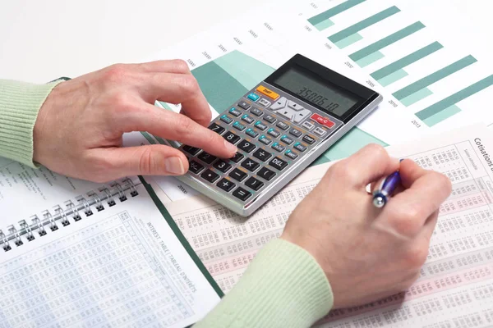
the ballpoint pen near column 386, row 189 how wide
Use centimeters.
1
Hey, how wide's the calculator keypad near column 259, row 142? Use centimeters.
7
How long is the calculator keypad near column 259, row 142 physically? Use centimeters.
11
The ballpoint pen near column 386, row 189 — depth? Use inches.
25
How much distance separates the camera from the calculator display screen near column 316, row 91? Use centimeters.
79
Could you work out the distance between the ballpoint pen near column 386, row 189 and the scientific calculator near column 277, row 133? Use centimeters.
14
